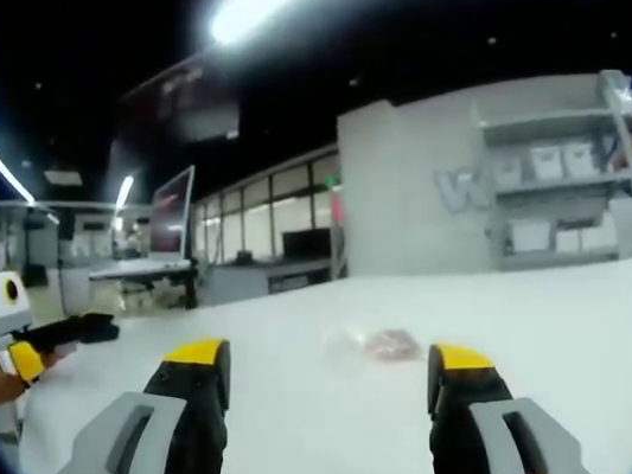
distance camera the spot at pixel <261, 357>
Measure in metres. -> 0.339 metres.
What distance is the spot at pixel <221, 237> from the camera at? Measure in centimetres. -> 519.2 centimetres.
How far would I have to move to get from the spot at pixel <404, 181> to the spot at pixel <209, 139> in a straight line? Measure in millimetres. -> 2600 millimetres.
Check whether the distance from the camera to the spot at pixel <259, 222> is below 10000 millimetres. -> Yes.
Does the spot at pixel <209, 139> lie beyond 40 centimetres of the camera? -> Yes.
